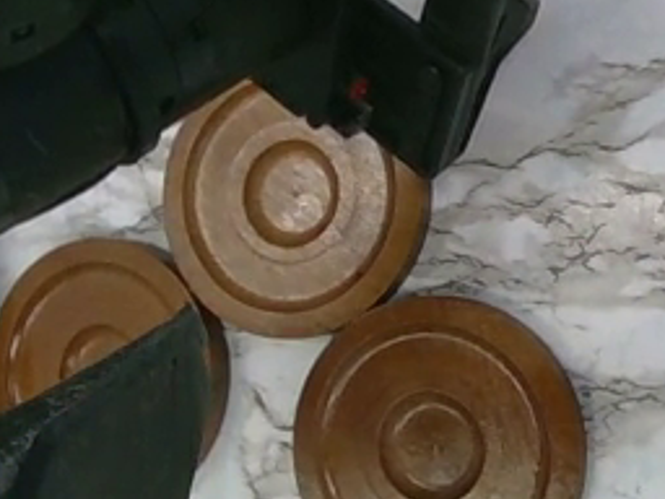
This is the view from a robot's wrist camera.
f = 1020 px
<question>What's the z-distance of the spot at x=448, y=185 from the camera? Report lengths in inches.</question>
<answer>14.8</answer>
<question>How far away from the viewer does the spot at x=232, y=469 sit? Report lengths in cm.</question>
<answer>41.5</answer>
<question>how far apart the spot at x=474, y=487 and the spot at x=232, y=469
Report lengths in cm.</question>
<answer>10.3</answer>
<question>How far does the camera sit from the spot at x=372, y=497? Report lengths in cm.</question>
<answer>37.8</answer>
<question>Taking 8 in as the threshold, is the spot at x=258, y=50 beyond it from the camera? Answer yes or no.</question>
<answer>yes</answer>
